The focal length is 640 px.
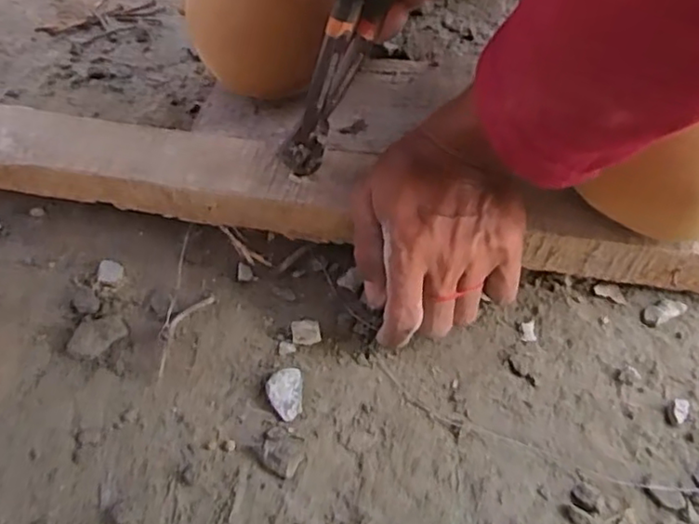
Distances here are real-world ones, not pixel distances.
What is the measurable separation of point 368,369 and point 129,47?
415 mm

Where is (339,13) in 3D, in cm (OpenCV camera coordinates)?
(-0.6, -14.3, 36.8)

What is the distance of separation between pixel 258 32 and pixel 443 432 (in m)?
0.296

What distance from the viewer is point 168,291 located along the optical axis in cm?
43.9

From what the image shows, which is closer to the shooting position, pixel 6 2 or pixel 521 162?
pixel 521 162

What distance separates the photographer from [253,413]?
393 mm

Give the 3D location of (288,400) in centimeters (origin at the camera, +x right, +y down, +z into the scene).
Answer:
(-3.7, 8.5, 39.0)

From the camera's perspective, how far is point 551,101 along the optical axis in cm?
30.3

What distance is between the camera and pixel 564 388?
407 mm

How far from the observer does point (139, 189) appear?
1.456 feet

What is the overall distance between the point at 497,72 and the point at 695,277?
202 millimetres

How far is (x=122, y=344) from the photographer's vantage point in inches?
16.47

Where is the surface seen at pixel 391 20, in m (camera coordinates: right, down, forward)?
(0.026, -0.151, 0.401)

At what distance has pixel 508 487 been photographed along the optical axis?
1.221ft

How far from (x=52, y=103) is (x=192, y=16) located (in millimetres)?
190

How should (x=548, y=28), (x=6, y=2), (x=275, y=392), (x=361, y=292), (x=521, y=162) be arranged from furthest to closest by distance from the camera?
1. (x=6, y=2)
2. (x=361, y=292)
3. (x=275, y=392)
4. (x=521, y=162)
5. (x=548, y=28)

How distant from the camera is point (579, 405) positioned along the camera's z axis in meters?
0.400

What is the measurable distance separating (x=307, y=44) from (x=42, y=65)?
30.4cm

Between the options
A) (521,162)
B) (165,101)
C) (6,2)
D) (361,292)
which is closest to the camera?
(521,162)

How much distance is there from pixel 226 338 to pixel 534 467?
207 millimetres

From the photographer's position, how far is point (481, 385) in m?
0.408

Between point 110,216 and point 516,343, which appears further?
point 110,216

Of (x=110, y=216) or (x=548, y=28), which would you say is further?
(x=110, y=216)
